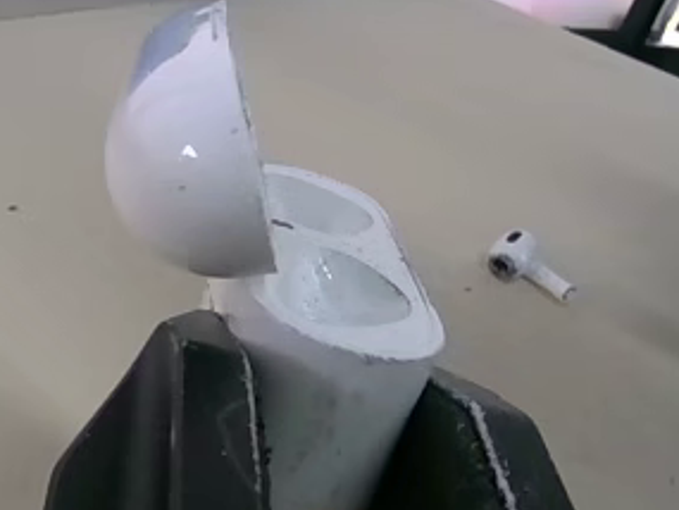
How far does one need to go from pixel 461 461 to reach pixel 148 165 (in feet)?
0.11

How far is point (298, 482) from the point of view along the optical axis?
81 millimetres

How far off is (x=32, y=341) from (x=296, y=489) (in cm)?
13.5

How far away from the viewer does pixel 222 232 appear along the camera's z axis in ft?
0.24

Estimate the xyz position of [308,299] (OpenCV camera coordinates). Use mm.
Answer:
(-3, 4, 84)

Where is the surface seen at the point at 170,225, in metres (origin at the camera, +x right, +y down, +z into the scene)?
(-0.013, -0.002, 0.072)

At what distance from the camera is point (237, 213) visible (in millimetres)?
72

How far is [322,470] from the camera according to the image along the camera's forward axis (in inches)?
3.17

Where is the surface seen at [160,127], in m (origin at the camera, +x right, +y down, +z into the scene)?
(-0.014, -0.010, 0.071)

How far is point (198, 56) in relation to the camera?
0.250 feet

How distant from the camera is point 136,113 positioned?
73mm

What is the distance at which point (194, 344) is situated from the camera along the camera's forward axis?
7.5cm

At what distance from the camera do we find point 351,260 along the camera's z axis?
92 millimetres

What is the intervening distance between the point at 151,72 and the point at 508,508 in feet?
0.14

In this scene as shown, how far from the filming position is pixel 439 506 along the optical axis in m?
0.07
